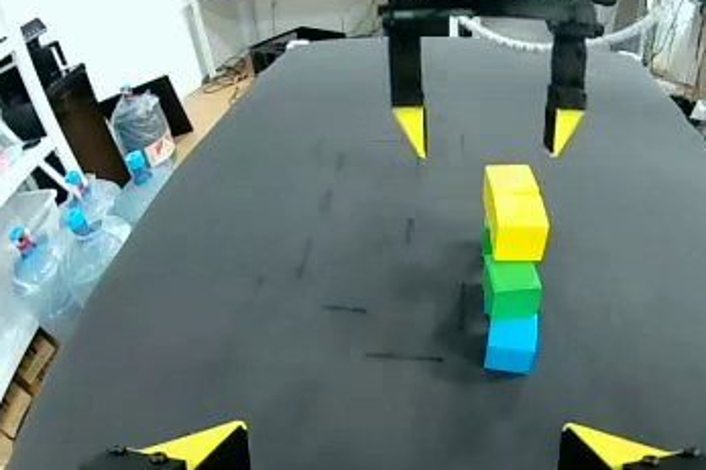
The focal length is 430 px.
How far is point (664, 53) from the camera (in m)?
2.028
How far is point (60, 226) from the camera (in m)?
1.003
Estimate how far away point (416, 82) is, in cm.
25.3
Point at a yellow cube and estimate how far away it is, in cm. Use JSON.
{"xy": [519, 224], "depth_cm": 23.7}
